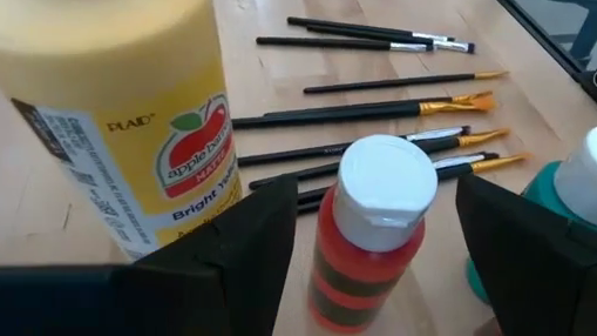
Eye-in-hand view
1. If one sentence says the yellow bottle at [93, 42] is not left of centre and another says the yellow bottle at [93, 42] is not right of centre, which sentence is correct, the first or the second?
the second
2. Packing a shelf left to right in the order shown in the photo, does the white cap at [387, 182] go in before or after the yellow bottle at [93, 42]?
after
3. If objects were handed over in order from the top of the image to the bottom, which of the yellow bottle at [93, 42] or the white cap at [387, 182] would be handed over last?
the white cap
